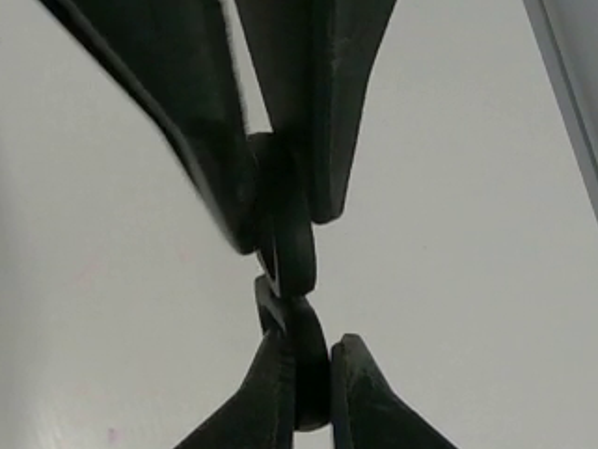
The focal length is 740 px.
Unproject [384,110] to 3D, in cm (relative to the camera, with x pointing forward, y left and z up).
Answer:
(54.2, -6.3, 8.4)

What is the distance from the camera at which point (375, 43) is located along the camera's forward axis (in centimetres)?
11.2

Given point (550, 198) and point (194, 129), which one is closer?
point (194, 129)

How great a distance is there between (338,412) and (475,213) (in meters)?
0.48

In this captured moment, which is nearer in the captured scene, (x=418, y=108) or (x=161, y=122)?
(x=161, y=122)

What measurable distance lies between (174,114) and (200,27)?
14 millimetres

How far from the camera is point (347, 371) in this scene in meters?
0.12

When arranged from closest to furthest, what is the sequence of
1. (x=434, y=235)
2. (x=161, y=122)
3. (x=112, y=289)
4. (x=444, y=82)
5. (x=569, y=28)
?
(x=161, y=122) < (x=112, y=289) < (x=434, y=235) < (x=444, y=82) < (x=569, y=28)

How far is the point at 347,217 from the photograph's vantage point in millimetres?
508

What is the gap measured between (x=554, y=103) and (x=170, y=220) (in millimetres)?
358

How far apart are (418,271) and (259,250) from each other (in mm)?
401

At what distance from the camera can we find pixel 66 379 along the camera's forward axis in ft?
1.33

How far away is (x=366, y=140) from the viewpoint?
529 millimetres

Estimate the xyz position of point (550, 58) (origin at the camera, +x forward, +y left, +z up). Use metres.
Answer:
(0.651, -0.226, 0.149)

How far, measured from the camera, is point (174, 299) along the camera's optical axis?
0.44 metres

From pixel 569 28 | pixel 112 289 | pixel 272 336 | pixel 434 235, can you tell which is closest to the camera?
pixel 272 336

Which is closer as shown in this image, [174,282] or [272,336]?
[272,336]

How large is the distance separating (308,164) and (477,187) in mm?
457

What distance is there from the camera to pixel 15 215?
0.41 m

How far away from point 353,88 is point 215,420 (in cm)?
5.5

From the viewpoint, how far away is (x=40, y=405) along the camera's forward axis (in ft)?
1.30

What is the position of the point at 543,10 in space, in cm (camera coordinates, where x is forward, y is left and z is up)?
(67.0, -22.5, 19.8)

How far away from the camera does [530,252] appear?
575mm
